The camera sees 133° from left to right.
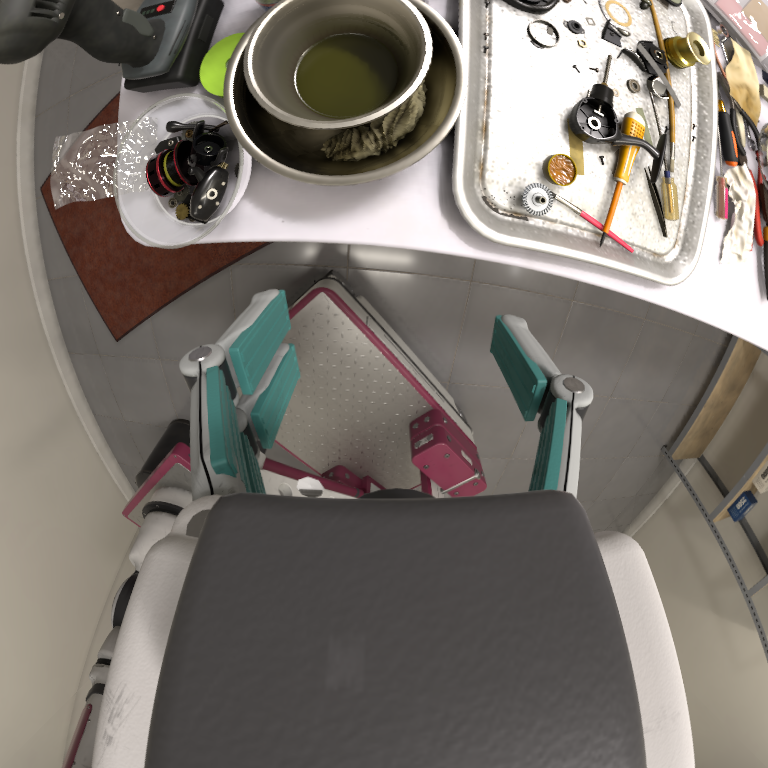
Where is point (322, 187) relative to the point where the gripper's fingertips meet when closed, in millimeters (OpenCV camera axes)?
(-56, -153, 115)

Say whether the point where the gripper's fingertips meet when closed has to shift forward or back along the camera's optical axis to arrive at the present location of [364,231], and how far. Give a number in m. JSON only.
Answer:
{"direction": "forward", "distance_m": 0.138}

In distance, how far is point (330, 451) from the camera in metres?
1.125

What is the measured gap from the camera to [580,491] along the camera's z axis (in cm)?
168.7

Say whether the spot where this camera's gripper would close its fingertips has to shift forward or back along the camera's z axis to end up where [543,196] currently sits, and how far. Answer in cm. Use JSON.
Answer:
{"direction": "forward", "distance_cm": 8.8}

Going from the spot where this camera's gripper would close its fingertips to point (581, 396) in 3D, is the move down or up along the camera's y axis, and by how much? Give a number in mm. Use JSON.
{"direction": "down", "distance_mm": 19}

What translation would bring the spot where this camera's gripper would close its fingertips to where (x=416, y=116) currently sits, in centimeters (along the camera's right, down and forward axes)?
(2.1, -18.5, 5.9)

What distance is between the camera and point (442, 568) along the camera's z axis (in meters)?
0.019

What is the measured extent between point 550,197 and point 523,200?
0.087 feet

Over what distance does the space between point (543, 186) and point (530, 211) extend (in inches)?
1.03

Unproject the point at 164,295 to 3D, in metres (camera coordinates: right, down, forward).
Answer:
(-0.826, -0.333, 1.028)

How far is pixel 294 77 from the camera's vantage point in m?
0.178

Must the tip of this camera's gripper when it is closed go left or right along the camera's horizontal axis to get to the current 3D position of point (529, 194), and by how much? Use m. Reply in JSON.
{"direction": "right", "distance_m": 0.119}

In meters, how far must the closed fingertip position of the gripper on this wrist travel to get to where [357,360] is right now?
0.795

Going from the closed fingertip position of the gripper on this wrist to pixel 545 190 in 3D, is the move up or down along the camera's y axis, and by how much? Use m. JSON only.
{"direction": "up", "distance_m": 0.148}

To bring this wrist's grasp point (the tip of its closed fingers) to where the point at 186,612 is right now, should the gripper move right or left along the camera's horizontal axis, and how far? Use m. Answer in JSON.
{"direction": "left", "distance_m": 0.017}

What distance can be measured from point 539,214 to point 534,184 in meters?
0.027

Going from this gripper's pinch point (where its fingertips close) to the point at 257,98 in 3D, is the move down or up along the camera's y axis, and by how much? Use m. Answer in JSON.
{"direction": "up", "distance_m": 0.169}

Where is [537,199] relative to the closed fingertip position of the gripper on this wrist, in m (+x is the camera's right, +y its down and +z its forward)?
(0.124, -0.138, 0.093)

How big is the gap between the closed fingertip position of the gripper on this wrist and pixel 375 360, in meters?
0.792
